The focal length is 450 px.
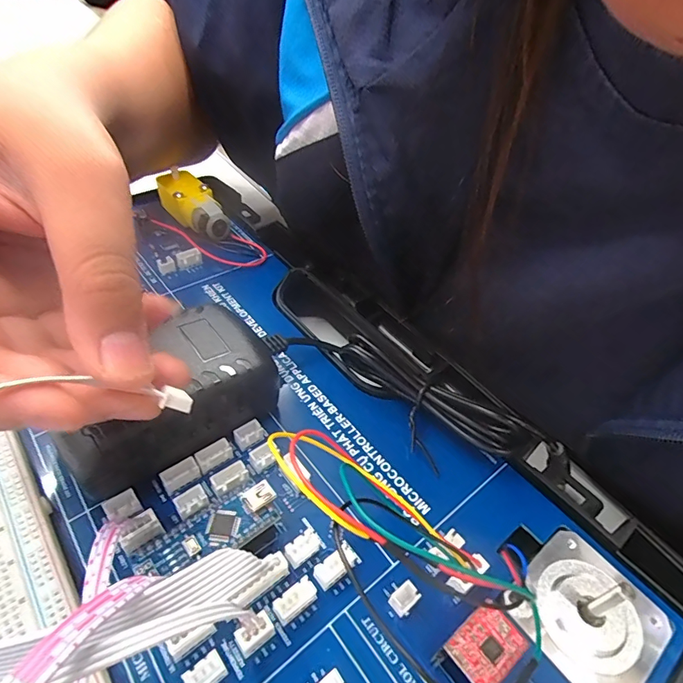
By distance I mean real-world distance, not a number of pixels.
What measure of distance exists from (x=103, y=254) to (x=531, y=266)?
5.97 inches

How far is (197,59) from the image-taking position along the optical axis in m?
0.23

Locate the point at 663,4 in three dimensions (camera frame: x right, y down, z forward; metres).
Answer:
(0.054, -0.057, 0.076)

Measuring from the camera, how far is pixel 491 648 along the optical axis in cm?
12.8

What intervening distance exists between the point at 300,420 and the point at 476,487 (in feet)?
0.25

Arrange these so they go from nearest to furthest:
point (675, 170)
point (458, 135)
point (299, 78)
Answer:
point (675, 170) → point (458, 135) → point (299, 78)

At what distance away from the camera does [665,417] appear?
0.519ft

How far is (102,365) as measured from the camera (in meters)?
0.12

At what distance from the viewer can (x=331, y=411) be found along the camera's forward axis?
197 millimetres

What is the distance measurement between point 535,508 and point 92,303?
0.549ft

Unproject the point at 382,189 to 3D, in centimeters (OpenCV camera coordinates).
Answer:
(1.6, -5.9, 17.6)

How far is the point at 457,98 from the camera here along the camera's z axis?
15.6 centimetres

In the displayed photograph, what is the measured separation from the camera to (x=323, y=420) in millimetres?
193

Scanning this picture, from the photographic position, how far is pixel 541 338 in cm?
19.6

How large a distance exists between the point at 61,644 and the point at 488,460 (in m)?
0.15

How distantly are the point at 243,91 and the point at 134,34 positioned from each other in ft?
0.22

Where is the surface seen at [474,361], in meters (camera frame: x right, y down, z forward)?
(0.065, 0.010, 0.218)

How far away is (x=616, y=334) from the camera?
0.573 feet

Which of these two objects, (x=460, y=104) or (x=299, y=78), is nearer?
(x=460, y=104)

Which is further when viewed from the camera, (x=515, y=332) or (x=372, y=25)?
(x=515, y=332)

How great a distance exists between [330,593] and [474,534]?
5.6 centimetres

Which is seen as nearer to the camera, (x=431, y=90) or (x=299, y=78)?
(x=431, y=90)

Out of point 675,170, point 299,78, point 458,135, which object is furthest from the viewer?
point 299,78
